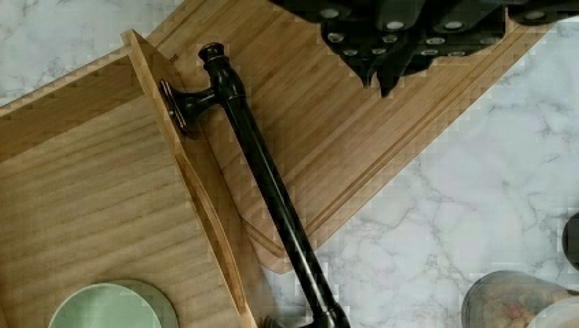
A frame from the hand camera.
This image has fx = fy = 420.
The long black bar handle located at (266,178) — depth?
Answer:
I'd estimate 36.7 centimeters.
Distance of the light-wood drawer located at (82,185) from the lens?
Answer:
Depth: 44.5 centimeters.
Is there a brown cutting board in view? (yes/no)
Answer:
Yes
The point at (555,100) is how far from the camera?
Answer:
44.2 centimeters, roughly.
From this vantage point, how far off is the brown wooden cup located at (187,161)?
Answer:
I don't see any brown wooden cup in this image.
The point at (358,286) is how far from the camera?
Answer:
44.2 centimeters or so.
